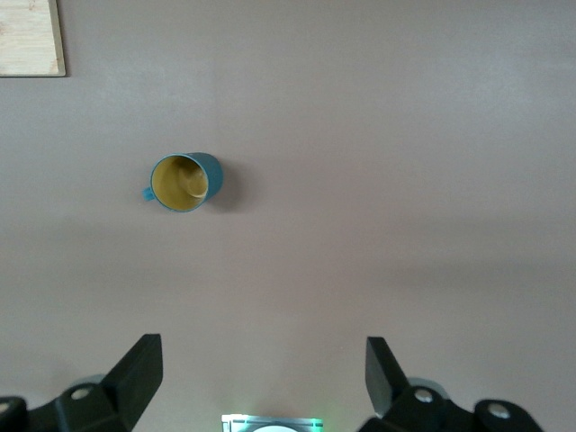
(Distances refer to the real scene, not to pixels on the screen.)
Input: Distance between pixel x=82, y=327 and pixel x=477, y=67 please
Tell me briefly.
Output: Close to 81.2 centimetres.
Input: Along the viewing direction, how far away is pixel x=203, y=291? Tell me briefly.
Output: That's 62.3 centimetres.
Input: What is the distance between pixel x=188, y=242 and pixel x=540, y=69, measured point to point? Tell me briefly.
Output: My estimate is 61.1 centimetres.
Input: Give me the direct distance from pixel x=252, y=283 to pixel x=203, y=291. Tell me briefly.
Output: It's about 9.0 centimetres.
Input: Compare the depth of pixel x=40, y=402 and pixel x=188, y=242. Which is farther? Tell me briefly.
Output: Pixel x=40, y=402 is more distant.
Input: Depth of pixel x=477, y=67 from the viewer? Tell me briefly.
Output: That's 51.1 centimetres.
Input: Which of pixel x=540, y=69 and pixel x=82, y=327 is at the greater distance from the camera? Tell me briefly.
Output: My answer is pixel x=82, y=327.
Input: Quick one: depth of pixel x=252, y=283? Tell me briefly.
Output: Around 61.3 centimetres.
